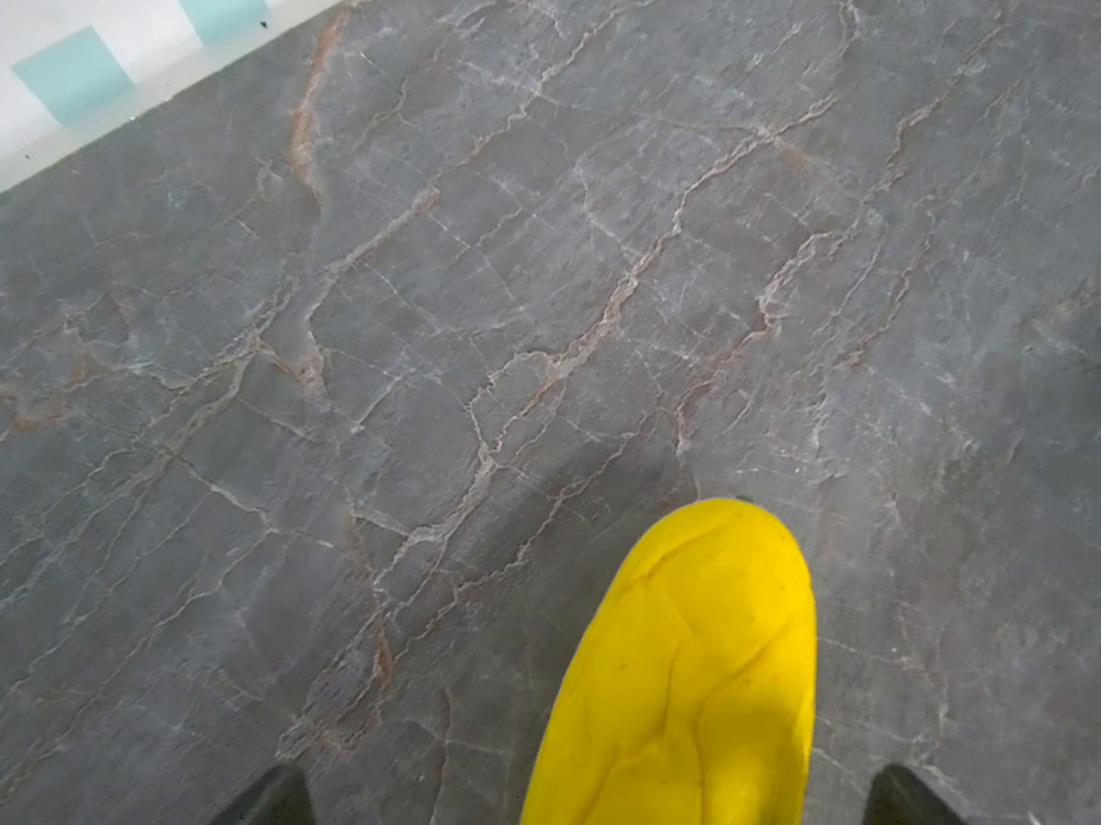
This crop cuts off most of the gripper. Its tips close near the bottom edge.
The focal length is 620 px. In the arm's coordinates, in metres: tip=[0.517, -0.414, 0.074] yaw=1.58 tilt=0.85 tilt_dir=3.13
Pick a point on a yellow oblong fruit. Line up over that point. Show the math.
Yellow oblong fruit: pixel (668, 780)
Going straight down, the gripper lands at: (575, 799)
Error right in the picture ≈ 0.016 m
Error up in the picture ≈ 0.003 m
Picture right, in the arm's axes = (cos(yaw), sin(yaw)) = (cos(1.58), sin(1.58)) = (-0.009, 1.000)
Picture up, in the arm's axes = (-sin(yaw), cos(yaw)) = (-1.000, -0.009)
Move = error right × picture right + error up × picture up = 0.016 × (-0.009, 1.000) + 0.003 × (-1.000, -0.009) = (-0.003, 0.016) m
Goal = tip + move = (0.517, -0.414) + (-0.003, 0.016) = (0.514, -0.398) m
Distance to move = √((-0.003)² + 0.016²) = 0.016 m
Lined up already (within 0.02 m)? 0.016 < 0.02, so yes
